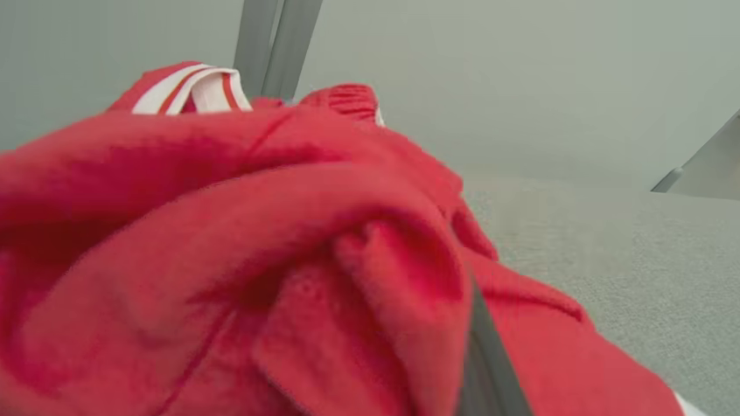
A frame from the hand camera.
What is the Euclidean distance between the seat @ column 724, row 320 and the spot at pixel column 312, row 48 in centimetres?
47.7 centimetres

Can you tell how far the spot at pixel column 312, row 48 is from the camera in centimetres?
50.1 centimetres

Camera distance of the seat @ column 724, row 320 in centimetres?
30.3 centimetres

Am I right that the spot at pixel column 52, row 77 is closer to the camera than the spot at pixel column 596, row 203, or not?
No

